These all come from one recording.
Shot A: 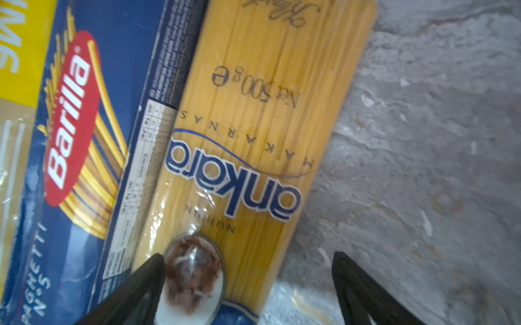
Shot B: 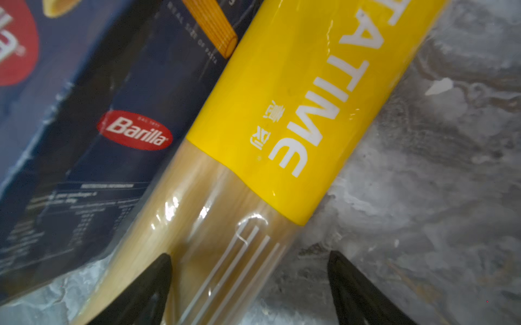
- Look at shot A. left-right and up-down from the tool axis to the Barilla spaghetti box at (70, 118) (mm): left 86, up 64
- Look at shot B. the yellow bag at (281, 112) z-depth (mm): 75
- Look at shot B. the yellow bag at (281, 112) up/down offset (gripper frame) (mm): up 70
